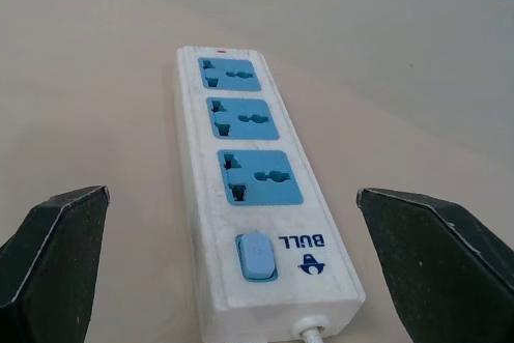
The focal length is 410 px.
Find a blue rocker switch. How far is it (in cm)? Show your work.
Position in the image: (254, 247)
Opposite edges: (252, 233), (260, 281)
Apparent span = sqrt((260 - 252)**2 + (281 - 233)**2) = 49 px
True span ~ 1.8 cm
Depth = focal length * true span / apparent span = 410 * 1.8 / 49 = 15.1 cm
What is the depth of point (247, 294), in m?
0.139
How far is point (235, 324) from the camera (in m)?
0.142
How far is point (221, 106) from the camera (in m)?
0.217
